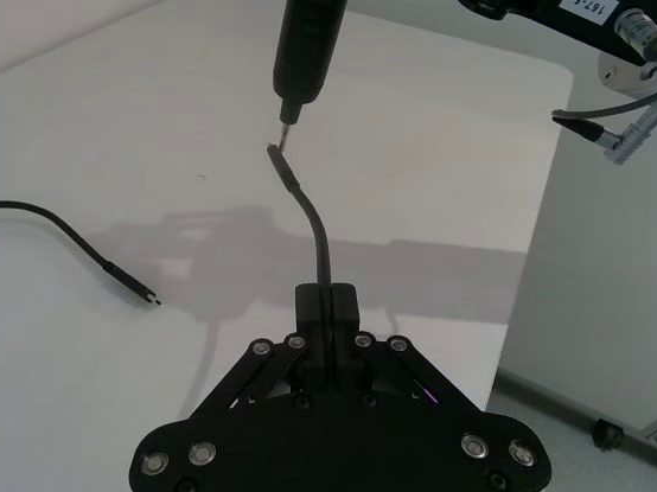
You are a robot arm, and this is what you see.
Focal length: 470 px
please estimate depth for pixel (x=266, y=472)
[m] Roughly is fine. 0.09 meters
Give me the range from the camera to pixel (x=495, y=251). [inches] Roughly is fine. 14 inches
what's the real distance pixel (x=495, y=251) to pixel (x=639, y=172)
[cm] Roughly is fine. 50 centimeters
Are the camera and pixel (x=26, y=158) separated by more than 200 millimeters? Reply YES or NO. YES
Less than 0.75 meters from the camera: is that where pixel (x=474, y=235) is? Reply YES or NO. YES
